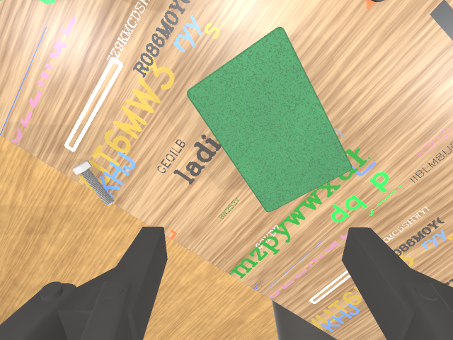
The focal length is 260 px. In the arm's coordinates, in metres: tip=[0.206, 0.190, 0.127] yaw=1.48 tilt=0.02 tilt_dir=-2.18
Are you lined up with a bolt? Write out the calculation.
Bolt: pixel (93, 182)
Where the gripper would land: (244, 160)
Error right in the image ≈ -0.120 m
Error up in the image ≈ -0.030 m
Image right, in the arm's axes = (cos(yaw), sin(yaw)) = (cos(1.48), sin(1.48)) = (0.091, 0.996)
Image up, in the arm's axes = (-sin(yaw), cos(yaw)) = (-0.996, 0.091)
Move = error right · image right + error up · image up = -0.120 · (0.091, 0.996) + (-0.030) · (-0.996, 0.091) = (0.019, -0.122) m
New position = tip + move = (0.206, 0.190) + (0.019, -0.122) = (0.225, 0.068) m
Length of the move = √(0.019² + (-0.122)²) = 0.123 m
Lined up (within 0.02 m)? 0.123 ≥ 0.02, so no
